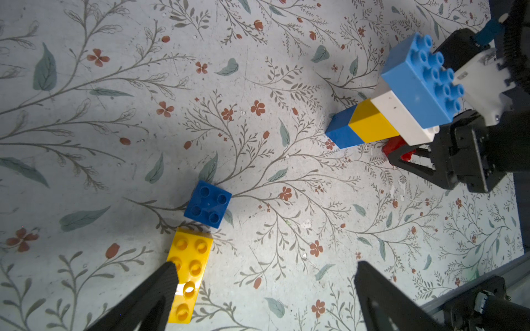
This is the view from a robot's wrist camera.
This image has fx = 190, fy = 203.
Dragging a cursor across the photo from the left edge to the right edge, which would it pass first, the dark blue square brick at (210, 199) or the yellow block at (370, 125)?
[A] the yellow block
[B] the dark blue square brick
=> B
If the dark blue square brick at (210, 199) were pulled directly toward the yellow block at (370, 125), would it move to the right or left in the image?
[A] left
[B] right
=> B
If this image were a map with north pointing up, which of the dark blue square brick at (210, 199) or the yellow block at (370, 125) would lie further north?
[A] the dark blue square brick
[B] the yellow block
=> B
